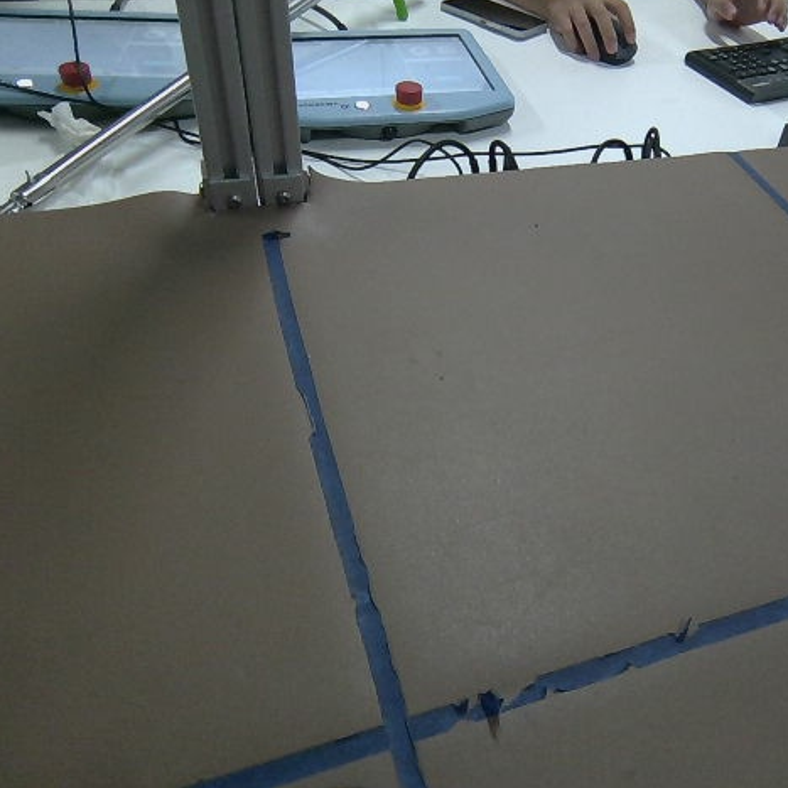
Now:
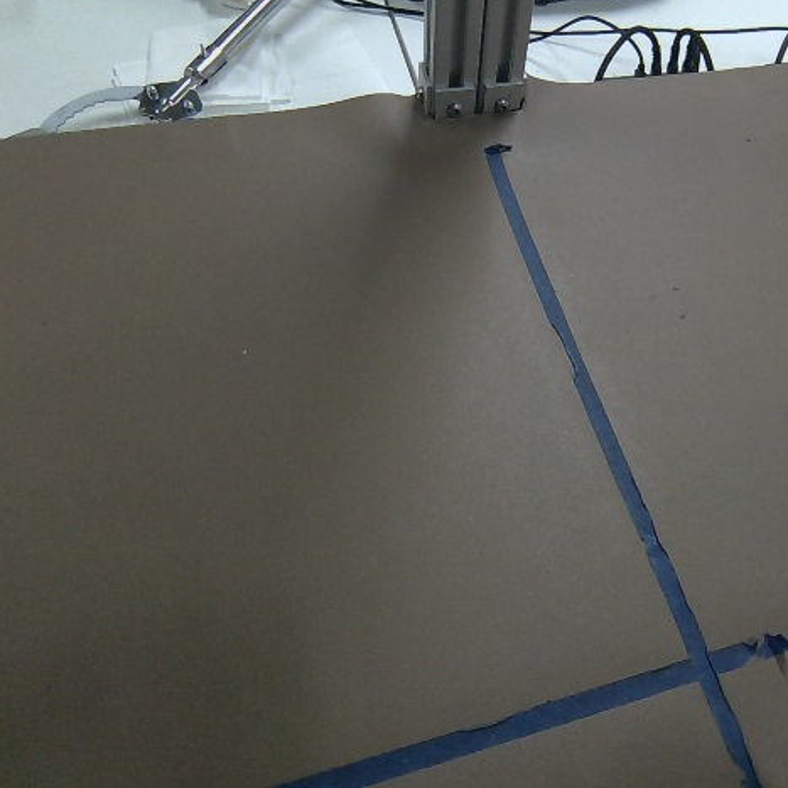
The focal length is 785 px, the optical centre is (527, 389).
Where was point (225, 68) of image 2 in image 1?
[52, 194]
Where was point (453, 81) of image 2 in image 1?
[228, 173]
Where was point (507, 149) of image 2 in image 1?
[285, 235]
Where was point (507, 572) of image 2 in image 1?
[186, 637]
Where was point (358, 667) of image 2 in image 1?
out of view
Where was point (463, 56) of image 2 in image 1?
[234, 149]
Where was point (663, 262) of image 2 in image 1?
[430, 330]
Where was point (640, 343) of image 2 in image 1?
[390, 403]
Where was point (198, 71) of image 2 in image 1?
[23, 196]
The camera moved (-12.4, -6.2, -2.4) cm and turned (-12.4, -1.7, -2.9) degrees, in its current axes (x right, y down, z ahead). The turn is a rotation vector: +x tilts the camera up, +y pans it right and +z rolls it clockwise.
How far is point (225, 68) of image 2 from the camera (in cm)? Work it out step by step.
Match in image 1: (52, 194)
Lens distortion: small
Corrected for the turn = (52, 194) rotated by (12.4, 1.7, 2.9) degrees = (60, -20)
Disparity in x = 60 - 225 = -165 px
Pixels from centre = 60 - 527 = -467 px
Depth = (focal length · move right - pixels from centre · move ahead) / disparity = (785 · (-12.4) - (-467) · (-2.4)) / (-165) = (-9734 - 1120.8) / (-165) = -10854.8 / (-165) = 65.8 cm
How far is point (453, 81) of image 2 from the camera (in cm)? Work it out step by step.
Match in image 1: (228, 173)
Lens distortion: small
Corrected for the turn = (228, 173) rotated by (12.4, 1.7, 2.9) degrees = (245, -37)
Disparity in x = 245 - 453 = -208 px
Pixels from centre = 245 - 527 = -282 px
Depth = (focal length · move right - pixels from centre · move ahead) / disparity = (785 · (-12.4) - (-282) · (-2.4)) / (-208) = (-9734 - 676.8) / (-208) = -10410.8 / (-208) = 50.1 cm
